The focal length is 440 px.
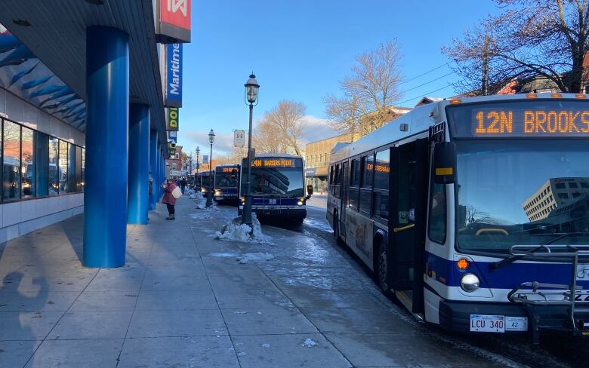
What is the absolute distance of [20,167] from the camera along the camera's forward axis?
12.0 metres

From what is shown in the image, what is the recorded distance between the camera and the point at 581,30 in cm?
1362

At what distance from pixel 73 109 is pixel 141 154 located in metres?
2.74

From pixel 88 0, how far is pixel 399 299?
6.47m

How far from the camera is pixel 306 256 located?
1101 cm

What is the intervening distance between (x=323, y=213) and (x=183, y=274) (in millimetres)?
19606

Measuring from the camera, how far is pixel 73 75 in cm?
1157

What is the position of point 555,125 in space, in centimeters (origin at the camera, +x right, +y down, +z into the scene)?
(276, -62, 471)

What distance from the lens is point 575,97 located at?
4.84 meters

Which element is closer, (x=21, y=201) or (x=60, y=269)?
(x=60, y=269)

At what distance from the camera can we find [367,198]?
860 cm

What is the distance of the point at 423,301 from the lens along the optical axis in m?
5.20

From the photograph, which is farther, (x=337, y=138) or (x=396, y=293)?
(x=337, y=138)

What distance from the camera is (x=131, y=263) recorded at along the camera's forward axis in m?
8.85

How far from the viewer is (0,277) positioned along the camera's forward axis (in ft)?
23.5

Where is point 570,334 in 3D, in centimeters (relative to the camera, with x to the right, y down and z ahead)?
(269, 147, 434)

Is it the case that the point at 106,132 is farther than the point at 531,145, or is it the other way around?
the point at 106,132

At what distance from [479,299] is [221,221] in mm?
15429

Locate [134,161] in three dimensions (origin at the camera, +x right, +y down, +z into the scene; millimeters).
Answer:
(-5677, -788, 15742)

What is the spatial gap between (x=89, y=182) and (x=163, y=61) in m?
8.20

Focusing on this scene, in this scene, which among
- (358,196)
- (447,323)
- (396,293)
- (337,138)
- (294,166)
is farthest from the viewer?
(337,138)

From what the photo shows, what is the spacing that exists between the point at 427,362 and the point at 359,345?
75cm

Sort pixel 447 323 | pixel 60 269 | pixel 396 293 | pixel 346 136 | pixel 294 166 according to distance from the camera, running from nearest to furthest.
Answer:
pixel 447 323, pixel 396 293, pixel 60 269, pixel 294 166, pixel 346 136
